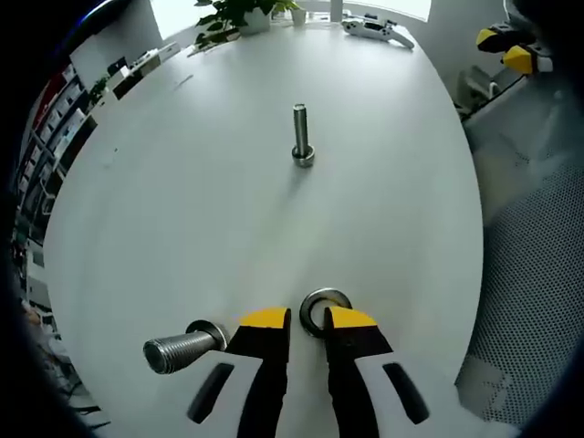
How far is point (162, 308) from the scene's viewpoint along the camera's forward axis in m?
0.12

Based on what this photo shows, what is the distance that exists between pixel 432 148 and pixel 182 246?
0.28 metres

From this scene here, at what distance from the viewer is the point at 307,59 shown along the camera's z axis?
0.28m

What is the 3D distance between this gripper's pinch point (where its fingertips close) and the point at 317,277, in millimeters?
18

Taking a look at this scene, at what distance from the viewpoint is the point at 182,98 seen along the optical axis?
0.26m

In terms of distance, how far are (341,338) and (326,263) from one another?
0.207 feet

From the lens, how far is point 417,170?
6.48 inches

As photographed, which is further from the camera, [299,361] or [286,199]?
[286,199]

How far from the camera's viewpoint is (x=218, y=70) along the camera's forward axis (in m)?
0.29

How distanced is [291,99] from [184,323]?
0.27m

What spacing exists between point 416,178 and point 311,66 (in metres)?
0.28

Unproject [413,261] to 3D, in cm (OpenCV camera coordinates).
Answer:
(8.6, 3.1, 13.2)

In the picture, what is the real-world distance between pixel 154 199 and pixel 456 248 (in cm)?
31.0

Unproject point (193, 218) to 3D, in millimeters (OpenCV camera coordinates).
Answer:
(-101, -3, 154)

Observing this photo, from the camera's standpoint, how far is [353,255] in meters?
0.14

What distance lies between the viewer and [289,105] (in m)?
0.21

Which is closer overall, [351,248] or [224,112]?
[351,248]

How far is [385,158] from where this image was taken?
0.17 m

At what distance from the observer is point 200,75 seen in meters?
0.30

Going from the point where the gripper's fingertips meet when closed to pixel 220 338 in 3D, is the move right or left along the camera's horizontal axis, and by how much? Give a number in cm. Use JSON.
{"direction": "left", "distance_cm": 5.6}

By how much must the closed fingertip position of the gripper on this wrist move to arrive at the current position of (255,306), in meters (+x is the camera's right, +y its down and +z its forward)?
(-0.033, 0.010, 0.002)

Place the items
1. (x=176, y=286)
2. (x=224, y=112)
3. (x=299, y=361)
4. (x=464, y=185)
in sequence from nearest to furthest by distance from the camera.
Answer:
(x=299, y=361)
(x=176, y=286)
(x=464, y=185)
(x=224, y=112)

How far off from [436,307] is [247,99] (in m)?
0.32

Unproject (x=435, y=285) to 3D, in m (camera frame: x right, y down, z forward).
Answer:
(0.105, 0.051, 0.123)

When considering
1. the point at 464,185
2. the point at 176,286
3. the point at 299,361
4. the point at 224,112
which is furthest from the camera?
the point at 224,112

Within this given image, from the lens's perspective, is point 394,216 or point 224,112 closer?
point 394,216

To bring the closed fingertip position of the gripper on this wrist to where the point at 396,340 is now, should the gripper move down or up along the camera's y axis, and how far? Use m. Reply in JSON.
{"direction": "down", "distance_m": 0.037}
